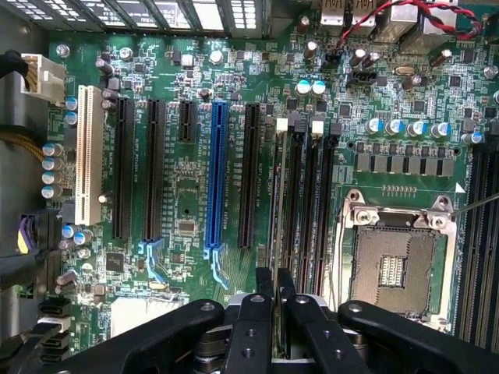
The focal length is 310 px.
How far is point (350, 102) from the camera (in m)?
0.19
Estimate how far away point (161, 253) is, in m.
0.20
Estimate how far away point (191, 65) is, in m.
0.20
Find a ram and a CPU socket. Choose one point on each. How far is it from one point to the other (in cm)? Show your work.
Ram: at (273, 202), depth ≈ 19.8 cm
CPU socket: at (394, 266), depth ≈ 19.6 cm
Gap across the image ≈ 8.8 cm
Depth gap = 19.8 - 19.6 = 0.2 cm
Distance = sqrt(gap across the image^2 + depth gap^2) = sqrt(8.8^2 + 0.2^2) = 8.8 cm
